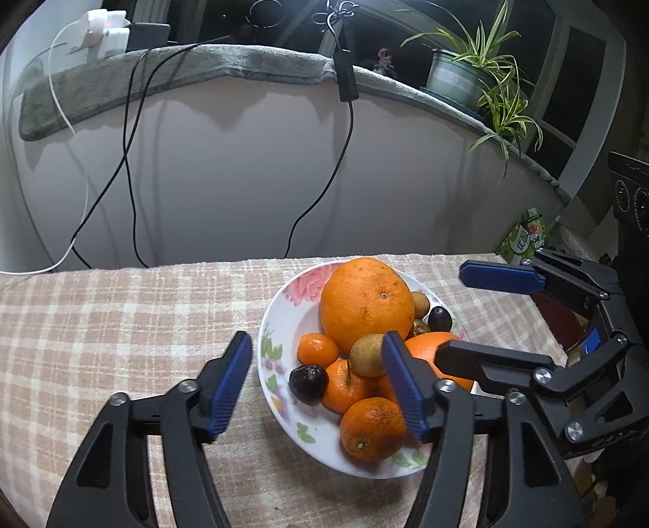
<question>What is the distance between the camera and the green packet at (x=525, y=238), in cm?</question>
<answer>It's about 61.8 centimetres away.</answer>
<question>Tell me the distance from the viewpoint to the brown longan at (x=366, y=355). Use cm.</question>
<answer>Roughly 13.7 centimetres from the viewpoint.</answer>
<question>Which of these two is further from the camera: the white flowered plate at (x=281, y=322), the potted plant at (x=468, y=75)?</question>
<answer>The potted plant, I'd say.</answer>
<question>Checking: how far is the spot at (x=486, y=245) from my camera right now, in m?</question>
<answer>Its depth is about 0.689 metres.</answer>
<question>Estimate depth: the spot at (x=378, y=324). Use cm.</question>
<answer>Looks like 15.8 centimetres.</answer>
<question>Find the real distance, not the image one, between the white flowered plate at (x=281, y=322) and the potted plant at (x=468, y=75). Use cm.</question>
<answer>Close to 51.9 centimetres.</answer>
